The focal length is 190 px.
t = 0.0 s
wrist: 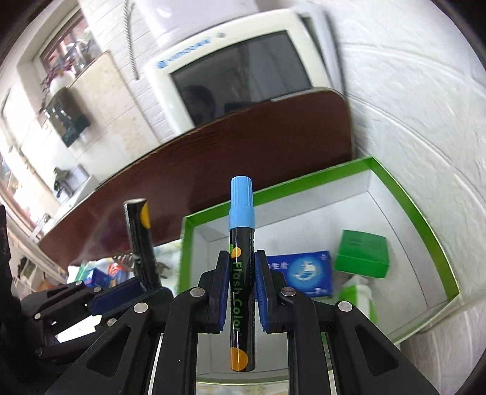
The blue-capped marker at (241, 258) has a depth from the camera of 11.0cm.
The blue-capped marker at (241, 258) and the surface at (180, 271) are 11.2cm apart.
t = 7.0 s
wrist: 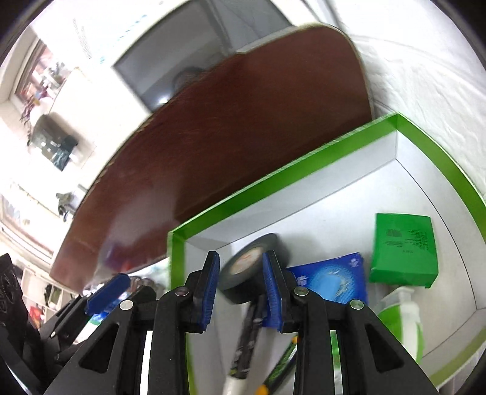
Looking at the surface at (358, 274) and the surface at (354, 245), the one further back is the surface at (354, 245).
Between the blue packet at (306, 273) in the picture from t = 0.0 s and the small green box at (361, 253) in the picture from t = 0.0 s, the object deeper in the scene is the blue packet.
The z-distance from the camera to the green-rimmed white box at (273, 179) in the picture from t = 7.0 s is 17.3cm.
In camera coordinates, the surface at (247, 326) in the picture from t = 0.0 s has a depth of 9.3cm.
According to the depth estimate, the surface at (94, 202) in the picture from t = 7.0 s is 17.0cm from the camera.
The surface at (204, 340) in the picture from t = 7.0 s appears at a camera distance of 15.6cm.
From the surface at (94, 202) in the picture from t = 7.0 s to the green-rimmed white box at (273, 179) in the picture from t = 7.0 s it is 20.3cm.
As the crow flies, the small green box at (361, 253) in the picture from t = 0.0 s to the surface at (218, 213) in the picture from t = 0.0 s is 17.7cm.
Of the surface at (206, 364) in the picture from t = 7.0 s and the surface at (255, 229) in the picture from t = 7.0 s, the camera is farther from the surface at (255, 229) in the picture from t = 7.0 s.
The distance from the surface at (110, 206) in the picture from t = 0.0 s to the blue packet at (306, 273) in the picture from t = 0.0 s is 28.0cm.
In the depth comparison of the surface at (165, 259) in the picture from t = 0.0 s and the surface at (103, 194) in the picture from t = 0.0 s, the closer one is the surface at (103, 194) in the picture from t = 0.0 s.
